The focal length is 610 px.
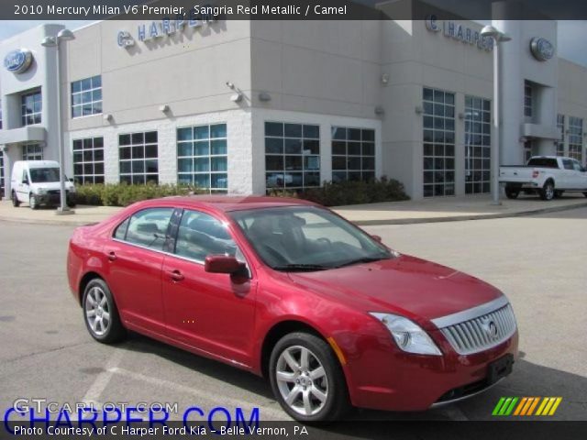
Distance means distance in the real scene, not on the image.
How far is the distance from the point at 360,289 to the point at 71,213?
68.3ft

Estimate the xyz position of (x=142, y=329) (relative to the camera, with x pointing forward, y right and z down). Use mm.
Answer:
(5410, -1337, 972)

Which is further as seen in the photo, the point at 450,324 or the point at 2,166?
the point at 2,166

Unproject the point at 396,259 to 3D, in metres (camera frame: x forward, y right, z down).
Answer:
(5.14, 0.87, 0.34)

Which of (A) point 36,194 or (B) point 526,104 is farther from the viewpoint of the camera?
(B) point 526,104

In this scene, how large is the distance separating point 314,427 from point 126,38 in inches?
1103

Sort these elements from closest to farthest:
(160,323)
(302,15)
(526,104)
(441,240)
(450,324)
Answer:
(450,324) → (160,323) → (441,240) → (302,15) → (526,104)

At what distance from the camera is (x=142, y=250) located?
5461 millimetres

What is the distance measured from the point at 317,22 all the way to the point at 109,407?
78.1 ft

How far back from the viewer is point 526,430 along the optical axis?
156 inches

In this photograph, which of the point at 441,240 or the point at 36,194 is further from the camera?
the point at 36,194

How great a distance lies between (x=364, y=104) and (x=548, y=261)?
18676mm

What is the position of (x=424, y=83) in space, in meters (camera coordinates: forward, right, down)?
(29.08, 6.23, -6.49)

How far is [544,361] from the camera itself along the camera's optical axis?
17.3 ft

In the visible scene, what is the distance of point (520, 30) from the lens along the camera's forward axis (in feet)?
116

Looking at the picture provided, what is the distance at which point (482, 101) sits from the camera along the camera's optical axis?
34.1 meters

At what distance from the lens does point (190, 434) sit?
13.0ft

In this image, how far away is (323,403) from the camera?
12.9 feet

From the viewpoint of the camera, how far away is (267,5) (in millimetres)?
24109

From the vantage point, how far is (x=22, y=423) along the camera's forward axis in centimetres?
413

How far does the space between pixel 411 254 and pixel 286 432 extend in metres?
8.28

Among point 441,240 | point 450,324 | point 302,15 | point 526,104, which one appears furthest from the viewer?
point 526,104

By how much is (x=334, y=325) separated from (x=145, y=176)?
25.9m
